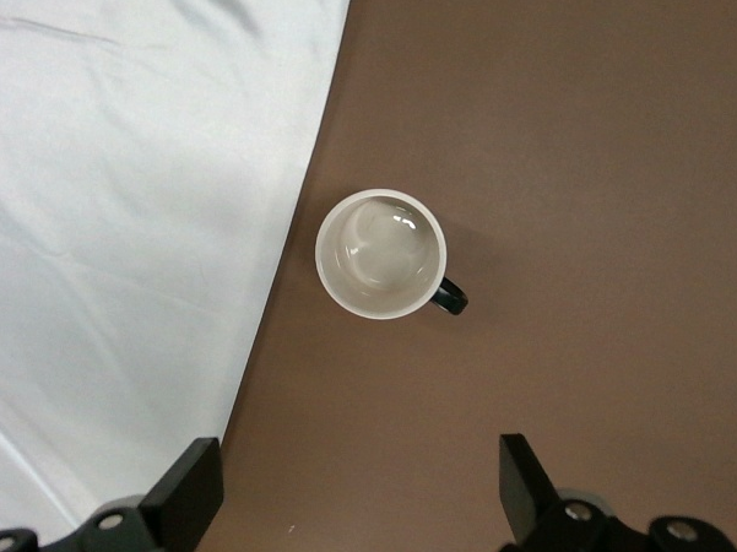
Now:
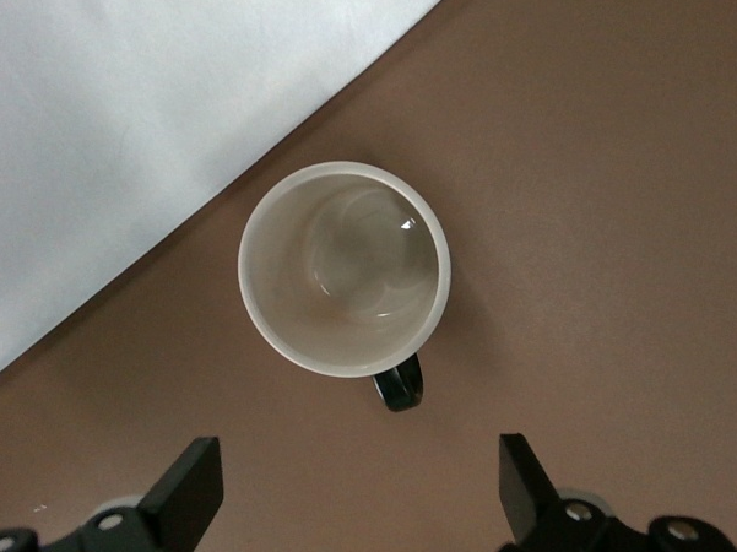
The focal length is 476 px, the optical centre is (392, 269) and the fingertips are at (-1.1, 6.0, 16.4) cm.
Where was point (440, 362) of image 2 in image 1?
[468, 278]
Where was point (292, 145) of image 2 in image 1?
[303, 208]
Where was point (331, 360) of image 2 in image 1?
[403, 306]
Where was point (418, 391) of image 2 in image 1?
[463, 295]
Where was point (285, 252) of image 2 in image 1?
[338, 270]
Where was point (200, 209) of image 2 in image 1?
[279, 263]
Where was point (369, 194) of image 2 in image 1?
[364, 209]
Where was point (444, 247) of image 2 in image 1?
[424, 208]
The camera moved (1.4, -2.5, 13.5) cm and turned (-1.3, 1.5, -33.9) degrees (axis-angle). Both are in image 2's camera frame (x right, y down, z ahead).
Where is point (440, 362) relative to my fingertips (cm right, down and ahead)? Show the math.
In image 1: (468, 278)
Lens distortion: small
Corrected for the turn = (468, 278) rotated by (1.3, -1.5, 33.9) degrees = (441, 305)
Disparity in y = 305 - 362 = -57 px
Pixels from centre = 305 - 269 = 36 px
Depth = (focal length * move down - pixels from centre * move ahead) / disparity = (476 * (-2.5) - 36 * 13.5) / (-57) = (-1190 - 486) / (-57) = -1676 / (-57) = 29.4 cm
Right of the camera = (x - centre x) * depth / focal length = (440 - 392) * 29.4 / 476 = 3.0 cm
Down from the camera = (y - centre y) * depth / focal length = (362 - 269) * 29.4 / 476 = 5.7 cm
Offset = (right, down, depth) - fingertips = (3.0, 5.7, 29.4) - (-1.1, 6.0, 16.4) = (4.1, -0.3, 13.0) cm
If I closed now, would that point be between the fingertips? no
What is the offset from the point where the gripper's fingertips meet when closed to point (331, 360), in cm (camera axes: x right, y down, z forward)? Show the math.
In image 1: (403, 306)
Lens distortion: small
Corrected for the turn = (403, 306) rotated by (1.3, -1.5, 33.9) degrees = (372, 292)
Disparity in y = 292 - 360 = -68 px
Pixels from centre = 292 - 269 = 23 px
Depth = (focal length * move down - pixels from centre * move ahead) / disparity = (476 * (-2.5) - 23 * 13.5) / (-68) = (-1190 - 310.5) / (-68) = -1500.5 / (-68) = 22.1 cm
Right of the camera = (x - centre x) * depth / focal length = (331 - 392) * 22.1 / 476 = -2.8 cm
Down from the camera = (y - centre y) * depth / focal length = (360 - 269) * 22.1 / 476 = 4.2 cm
Offset = (right, down, depth) - fingertips = (-2.8, 4.2, 22.1) - (-1.1, 6.0, 16.4) = (-1.7, -1.8, 5.7) cm
If I closed now, would that point be between the fingertips? no
